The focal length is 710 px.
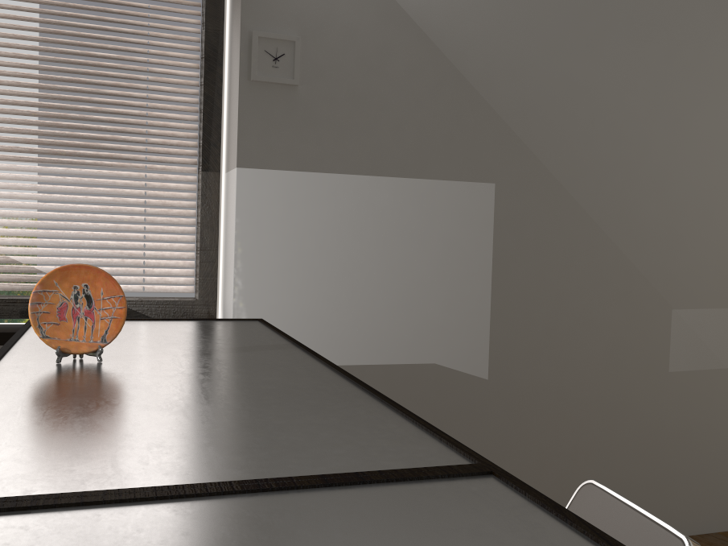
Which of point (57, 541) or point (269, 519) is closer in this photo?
point (57, 541)

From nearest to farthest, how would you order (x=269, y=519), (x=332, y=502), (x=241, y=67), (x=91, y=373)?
(x=269, y=519)
(x=332, y=502)
(x=91, y=373)
(x=241, y=67)

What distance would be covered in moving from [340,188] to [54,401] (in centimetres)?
186

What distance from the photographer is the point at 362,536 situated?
2.08 feet

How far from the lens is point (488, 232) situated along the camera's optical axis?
3.04 metres

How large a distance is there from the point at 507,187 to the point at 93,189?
66.9 inches

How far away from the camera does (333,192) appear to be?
2.81m

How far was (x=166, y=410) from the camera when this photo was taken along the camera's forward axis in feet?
3.45

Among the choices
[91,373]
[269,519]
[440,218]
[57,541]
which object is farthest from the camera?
[440,218]

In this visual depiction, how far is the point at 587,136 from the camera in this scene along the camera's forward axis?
317cm

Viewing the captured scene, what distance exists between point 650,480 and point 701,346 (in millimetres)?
688

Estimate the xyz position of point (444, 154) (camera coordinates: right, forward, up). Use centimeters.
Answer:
(33, 296, 49)

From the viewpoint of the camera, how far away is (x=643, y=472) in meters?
3.39

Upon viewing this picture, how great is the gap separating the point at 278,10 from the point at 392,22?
1.50 ft

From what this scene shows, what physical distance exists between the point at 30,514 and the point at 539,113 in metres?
2.81

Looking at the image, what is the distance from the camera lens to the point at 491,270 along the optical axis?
3.06 m

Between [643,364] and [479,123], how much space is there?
1.38 m

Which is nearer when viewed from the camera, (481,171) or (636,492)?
(481,171)

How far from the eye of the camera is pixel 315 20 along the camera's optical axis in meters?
2.75

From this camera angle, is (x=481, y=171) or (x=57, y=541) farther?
(x=481, y=171)

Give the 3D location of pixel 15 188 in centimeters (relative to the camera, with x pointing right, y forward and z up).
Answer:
(-132, 271, 32)

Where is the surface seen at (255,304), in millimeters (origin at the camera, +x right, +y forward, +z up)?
(-417, 2736, -122)

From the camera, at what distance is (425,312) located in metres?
2.97
